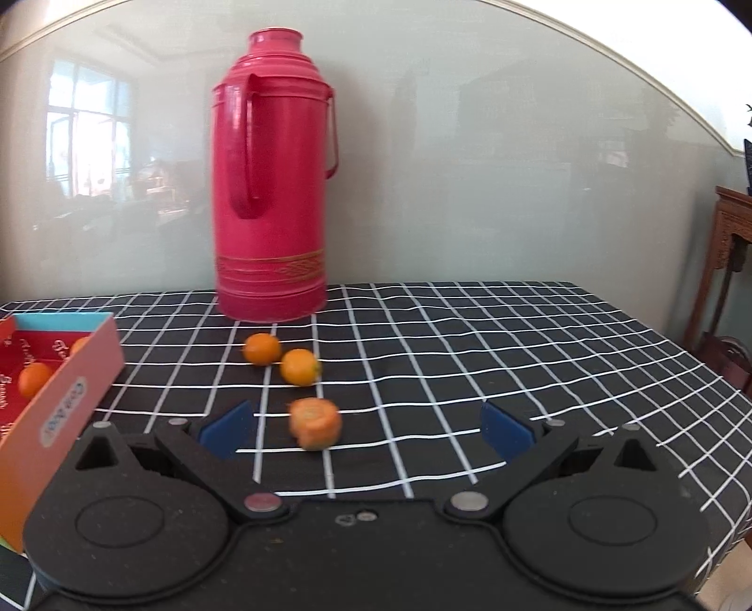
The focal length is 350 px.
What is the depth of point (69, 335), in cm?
26.3
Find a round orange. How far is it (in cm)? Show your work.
Position in the image: (262, 348)
Opposite edges: (242, 349), (281, 349)
Apparent size = 281 - 242 = 39 px
Real size: about 3.6 cm
Depth = focal length * real size / apparent size = 350 * 3.6 / 39 = 32.3 cm
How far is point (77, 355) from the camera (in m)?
0.201
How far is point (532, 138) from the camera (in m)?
0.510
